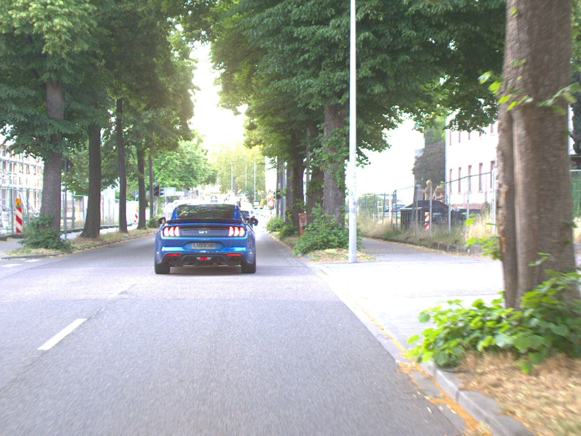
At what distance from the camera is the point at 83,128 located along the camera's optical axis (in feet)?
126

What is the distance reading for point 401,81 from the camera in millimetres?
33298

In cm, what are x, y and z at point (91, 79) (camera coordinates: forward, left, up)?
(4167, 649, 451)

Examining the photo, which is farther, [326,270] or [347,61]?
[347,61]

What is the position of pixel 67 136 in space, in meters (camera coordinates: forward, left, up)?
(38.96, 6.81, 2.47)

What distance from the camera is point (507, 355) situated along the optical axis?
977 cm

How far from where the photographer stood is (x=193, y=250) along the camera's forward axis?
23.0 meters

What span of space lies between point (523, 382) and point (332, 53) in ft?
83.3

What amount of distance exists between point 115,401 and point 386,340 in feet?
14.6

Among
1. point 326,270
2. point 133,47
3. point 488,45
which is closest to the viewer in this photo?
point 326,270

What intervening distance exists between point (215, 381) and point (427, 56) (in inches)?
941

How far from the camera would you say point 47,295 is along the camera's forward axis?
1873 centimetres

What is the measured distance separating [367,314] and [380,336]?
8.46 feet

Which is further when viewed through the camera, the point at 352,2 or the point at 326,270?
the point at 352,2

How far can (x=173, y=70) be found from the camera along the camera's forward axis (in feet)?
176

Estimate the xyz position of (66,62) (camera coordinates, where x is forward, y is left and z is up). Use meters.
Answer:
(37.17, 6.55, 4.51)

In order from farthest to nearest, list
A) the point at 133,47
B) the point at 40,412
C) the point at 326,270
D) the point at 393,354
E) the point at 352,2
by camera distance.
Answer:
the point at 133,47, the point at 352,2, the point at 326,270, the point at 393,354, the point at 40,412

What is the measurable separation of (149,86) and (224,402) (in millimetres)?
46298

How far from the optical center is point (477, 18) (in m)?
32.5

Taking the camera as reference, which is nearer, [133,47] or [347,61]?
[347,61]

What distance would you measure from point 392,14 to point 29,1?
355 inches

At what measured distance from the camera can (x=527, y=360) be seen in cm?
960

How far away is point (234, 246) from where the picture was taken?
23.0 metres
